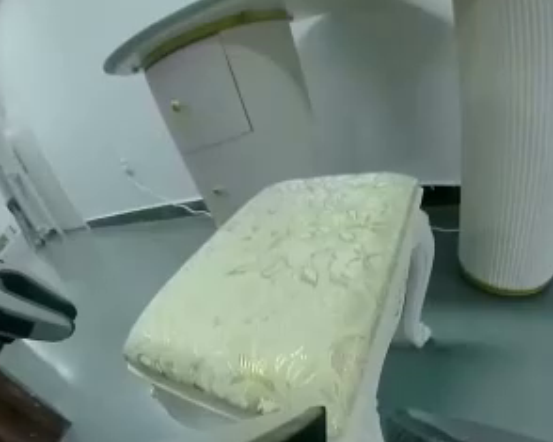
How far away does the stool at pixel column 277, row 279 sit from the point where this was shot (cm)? It's about 27.7 cm away.
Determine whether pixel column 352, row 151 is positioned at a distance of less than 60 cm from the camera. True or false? False
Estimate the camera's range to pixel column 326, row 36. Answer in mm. Around 907 mm.
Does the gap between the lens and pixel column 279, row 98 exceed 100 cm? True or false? False
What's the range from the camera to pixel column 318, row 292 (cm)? 24.0 cm.
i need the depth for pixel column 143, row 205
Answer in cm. 205.4 cm.
